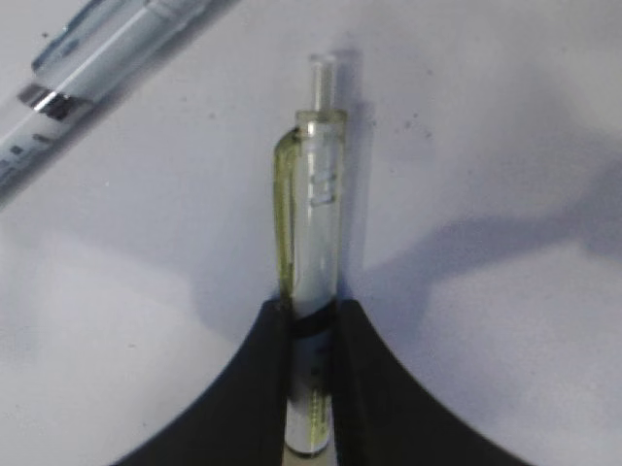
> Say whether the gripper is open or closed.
Mostly closed, around a pen
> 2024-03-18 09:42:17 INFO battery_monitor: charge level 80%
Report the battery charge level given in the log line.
The battery charge level is 80%.
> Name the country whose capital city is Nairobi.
Kenya
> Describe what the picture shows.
Dark gripper fingers are at a clear and yellow-green pen over a pale surface, with part of another pen at the upper left.
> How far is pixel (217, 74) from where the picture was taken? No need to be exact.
About 11cm
